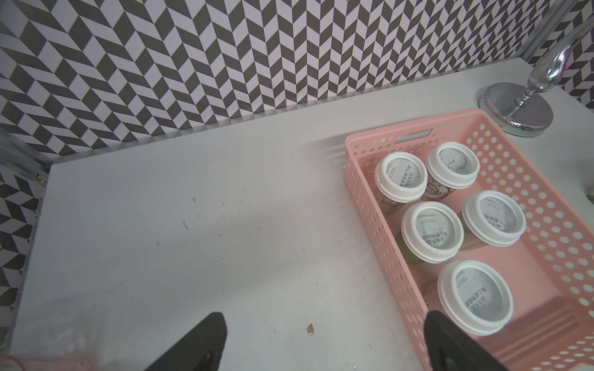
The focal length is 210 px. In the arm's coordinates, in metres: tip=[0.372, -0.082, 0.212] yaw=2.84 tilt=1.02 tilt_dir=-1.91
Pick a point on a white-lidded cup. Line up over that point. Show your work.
White-lidded cup: pixel (401, 170)
Where the gripper would land: (307, 326)
Gap right in the image ≈ 0.131 m
Gap up in the image ≈ 0.179 m
Image right, in the arm's axes = (cos(yaw), sin(yaw)) = (cos(2.84), sin(2.84)) = (-0.955, 0.297)
Image up, in the arm's axes = (-sin(yaw), cos(yaw)) = (-0.297, -0.955)
Move = gap right × image right + gap up × image up = 0.131 × (-0.955, 0.297) + 0.179 × (-0.297, -0.955) = (-0.178, -0.132) m
Goal = tip + move = (0.372, -0.082) + (-0.178, -0.132) = (0.194, -0.214) m
Distance to move = √((-0.178)² + (-0.132)²) = 0.222 m
Lined up to begin with (within 0.02 m)? 0.222 ≥ 0.02, so no
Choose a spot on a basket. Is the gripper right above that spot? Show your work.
Basket: pixel (545, 266)
Where the gripper would land: (307, 326)
Gap right in the image ≈ 0.353 m
Gap up in the image ≈ 0.071 m
Image right, in the arm's axes = (cos(yaw), sin(yaw)) = (cos(2.84), sin(2.84)) = (-0.955, 0.297)
Image up, in the arm's axes = (-sin(yaw), cos(yaw)) = (-0.297, -0.955)
Move = gap right × image right + gap up × image up = 0.353 × (-0.955, 0.297) + 0.071 × (-0.297, -0.955) = (-0.358, 0.037) m
Goal = tip + move = (0.372, -0.082) + (-0.358, 0.037) = (0.014, -0.045) m
Distance to move = √((-0.358)² + 0.037²) = 0.360 m
Lined up (within 0.02 m)? 0.360 ≥ 0.02, so no
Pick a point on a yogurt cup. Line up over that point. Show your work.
Yogurt cup: pixel (430, 237)
Where the gripper would land: (307, 326)
Gap right in the image ≈ 0.148 m
Gap up in the image ≈ 0.087 m
Image right, in the arm's axes = (cos(yaw), sin(yaw)) = (cos(2.84), sin(2.84)) = (-0.955, 0.297)
Image up, in the arm's axes = (-sin(yaw), cos(yaw)) = (-0.297, -0.955)
Move = gap right × image right + gap up × image up = 0.148 × (-0.955, 0.297) + 0.087 × (-0.297, -0.955) = (-0.167, -0.039) m
Goal = tip + move = (0.372, -0.082) + (-0.167, -0.039) = (0.205, -0.121) m
Distance to move = √((-0.167)² + (-0.039)²) = 0.171 m
Lined up to begin with (within 0.02 m)? 0.171 ≥ 0.02, so no
